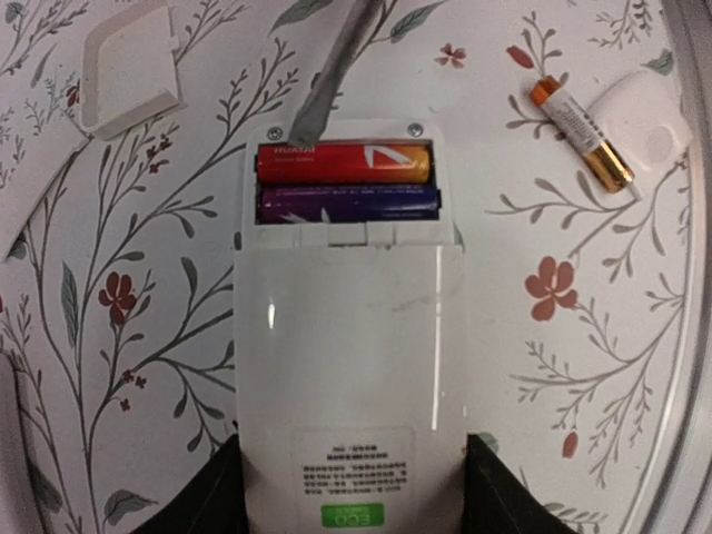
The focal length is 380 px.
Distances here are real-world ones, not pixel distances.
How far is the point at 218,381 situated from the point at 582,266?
0.367ft

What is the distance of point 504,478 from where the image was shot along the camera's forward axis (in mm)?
69

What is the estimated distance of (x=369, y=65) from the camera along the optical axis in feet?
0.36

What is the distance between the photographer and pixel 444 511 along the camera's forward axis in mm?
77

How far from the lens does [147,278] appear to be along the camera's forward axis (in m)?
0.10

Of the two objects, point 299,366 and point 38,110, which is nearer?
point 299,366

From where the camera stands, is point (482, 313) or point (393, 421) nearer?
point (393, 421)

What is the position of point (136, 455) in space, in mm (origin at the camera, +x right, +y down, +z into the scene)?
(-69, 61, 96)

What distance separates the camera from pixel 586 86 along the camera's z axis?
10.9 centimetres

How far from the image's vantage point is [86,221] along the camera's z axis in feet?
0.35

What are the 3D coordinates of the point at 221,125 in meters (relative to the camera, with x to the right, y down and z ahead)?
(-0.041, -0.043, 0.109)

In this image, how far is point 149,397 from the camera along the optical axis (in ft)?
0.32

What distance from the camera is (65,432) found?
9.7cm

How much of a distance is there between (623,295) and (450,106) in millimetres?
81

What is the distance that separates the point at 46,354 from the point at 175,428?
0.06 m

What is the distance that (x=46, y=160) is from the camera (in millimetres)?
107

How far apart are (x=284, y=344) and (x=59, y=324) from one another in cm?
8.8

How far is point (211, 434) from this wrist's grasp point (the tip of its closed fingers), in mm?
41

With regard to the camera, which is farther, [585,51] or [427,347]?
[585,51]

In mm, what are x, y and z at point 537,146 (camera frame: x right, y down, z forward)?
(58, -36, 106)

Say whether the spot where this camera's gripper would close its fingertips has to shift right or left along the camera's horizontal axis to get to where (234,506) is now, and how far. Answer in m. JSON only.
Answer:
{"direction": "left", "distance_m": 0.030}

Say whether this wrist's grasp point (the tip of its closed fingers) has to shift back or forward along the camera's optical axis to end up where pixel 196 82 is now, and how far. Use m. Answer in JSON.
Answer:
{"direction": "forward", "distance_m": 0.018}

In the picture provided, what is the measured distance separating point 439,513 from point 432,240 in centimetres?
6.7

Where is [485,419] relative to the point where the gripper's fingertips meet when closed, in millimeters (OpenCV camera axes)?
(37, -8, 2)

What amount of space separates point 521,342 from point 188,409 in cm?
9.7
